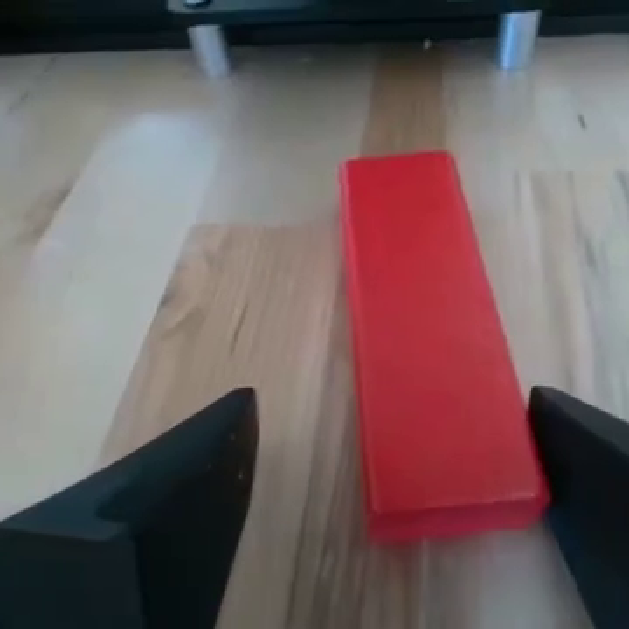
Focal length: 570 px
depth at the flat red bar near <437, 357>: 11 centimetres
